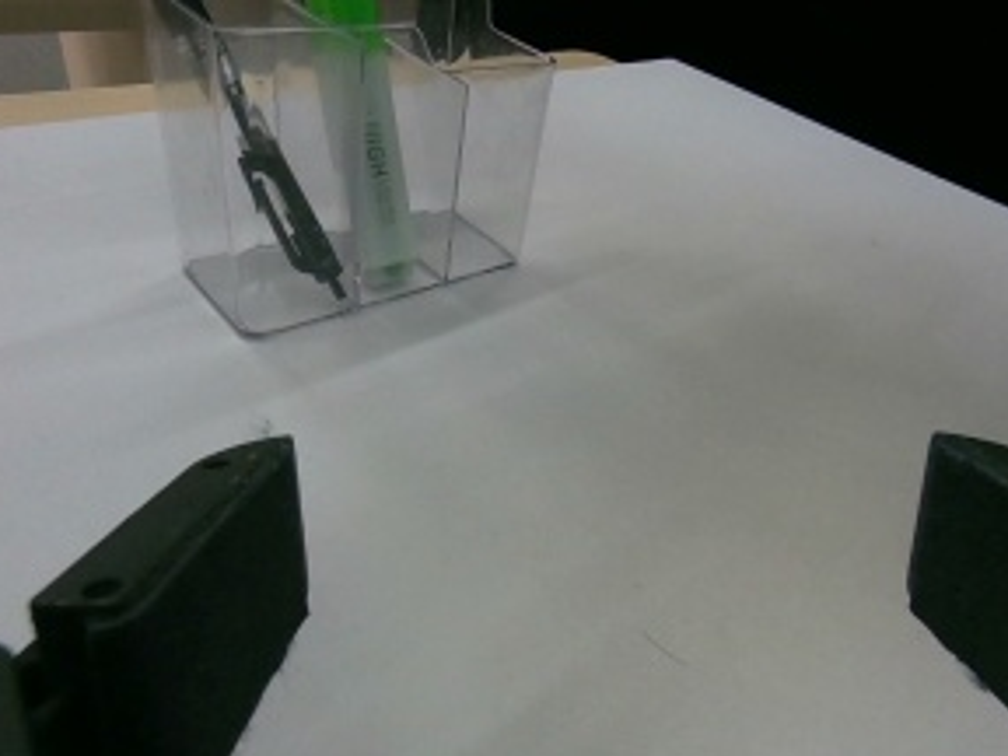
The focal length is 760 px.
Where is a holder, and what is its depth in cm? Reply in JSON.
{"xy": [355, 120], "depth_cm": 23.6}
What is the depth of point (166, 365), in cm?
24.7
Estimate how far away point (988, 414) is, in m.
0.31
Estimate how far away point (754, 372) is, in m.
0.31
